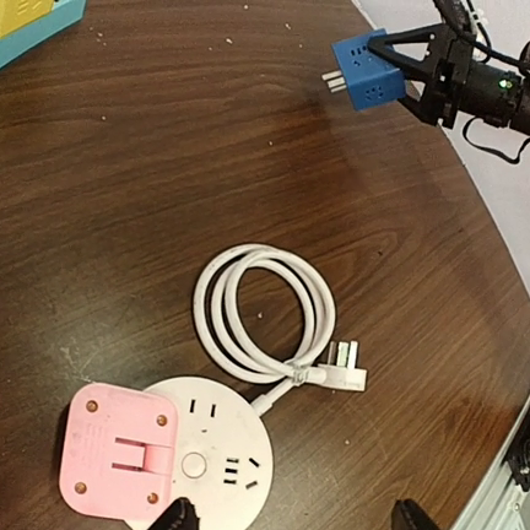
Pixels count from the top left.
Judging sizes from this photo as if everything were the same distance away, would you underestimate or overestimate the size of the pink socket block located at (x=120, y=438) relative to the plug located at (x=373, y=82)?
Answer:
overestimate
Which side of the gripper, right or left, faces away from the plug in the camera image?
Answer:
left
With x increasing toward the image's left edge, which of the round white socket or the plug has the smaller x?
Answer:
the plug
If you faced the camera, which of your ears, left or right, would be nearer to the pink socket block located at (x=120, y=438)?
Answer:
right
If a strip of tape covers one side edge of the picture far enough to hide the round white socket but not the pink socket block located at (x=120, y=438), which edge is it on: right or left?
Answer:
right
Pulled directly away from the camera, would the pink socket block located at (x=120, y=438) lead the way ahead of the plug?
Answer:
no
